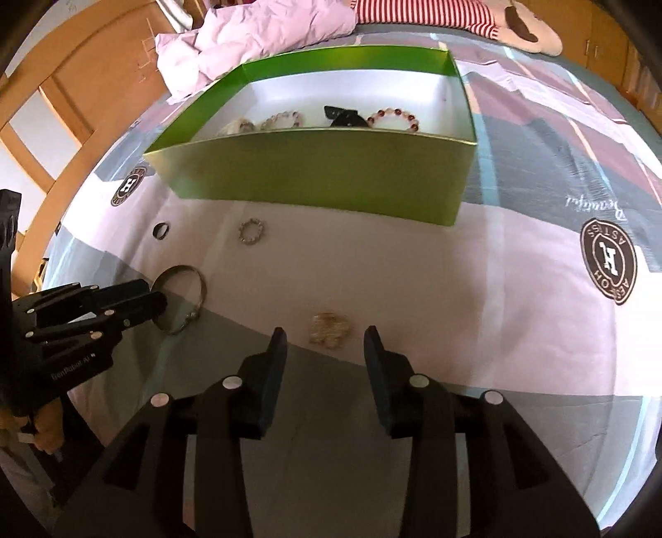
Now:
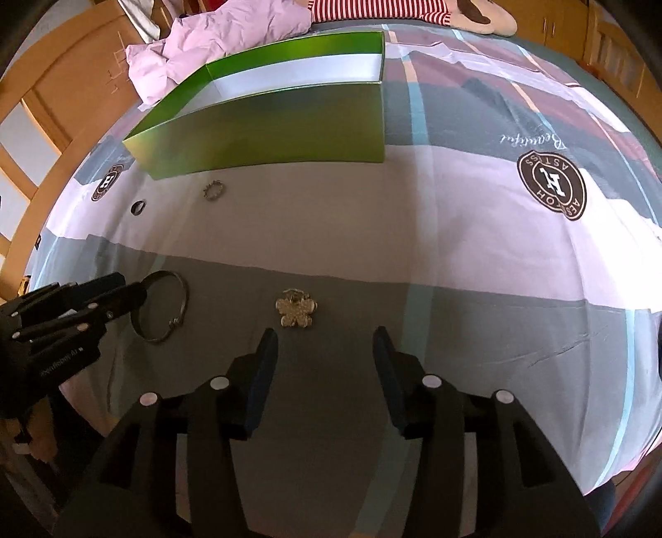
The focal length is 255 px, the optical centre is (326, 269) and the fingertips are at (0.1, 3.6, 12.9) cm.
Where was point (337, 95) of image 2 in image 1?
[414, 146]
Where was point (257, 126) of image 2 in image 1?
[310, 165]
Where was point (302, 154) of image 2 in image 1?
[361, 204]
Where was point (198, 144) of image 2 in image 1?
[233, 169]
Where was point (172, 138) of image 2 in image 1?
[201, 158]
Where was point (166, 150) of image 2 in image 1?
[194, 169]
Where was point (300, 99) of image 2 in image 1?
[366, 143]
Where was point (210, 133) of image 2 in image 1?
[248, 160]
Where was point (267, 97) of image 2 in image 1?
[324, 134]
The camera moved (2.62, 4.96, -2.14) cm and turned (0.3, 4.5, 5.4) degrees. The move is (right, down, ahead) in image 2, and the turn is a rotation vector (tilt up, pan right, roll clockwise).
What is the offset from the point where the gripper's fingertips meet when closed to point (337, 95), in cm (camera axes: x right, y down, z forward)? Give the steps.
Match in image 1: (414, 146)
Lens distortion: too large to triangulate
Estimated depth ≈ 14.0 cm
Right of the camera ≈ 0.7 cm
Down from the camera ≈ -11.5 cm
From the fingertips = (right, down, depth) − fingertips = (0.7, -11.5, 14.0) − (0.1, 3.6, 12.9) = (0.6, -15.1, 1.1) cm
If I closed now, would that point be between the fingertips? no
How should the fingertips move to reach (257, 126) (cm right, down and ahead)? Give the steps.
Match in image 1: (310, 165)
Lens distortion: too large to triangulate
Estimated depth ≈ 17.3 cm
Right of the camera ≈ -5.5 cm
Down from the camera ≈ -11.3 cm
From the fingertips = (right, down, depth) − fingertips = (-5.5, -11.3, 17.3) − (0.1, 3.6, 12.9) = (-5.6, -14.9, 4.4) cm
If I closed now, would that point be between the fingertips? no
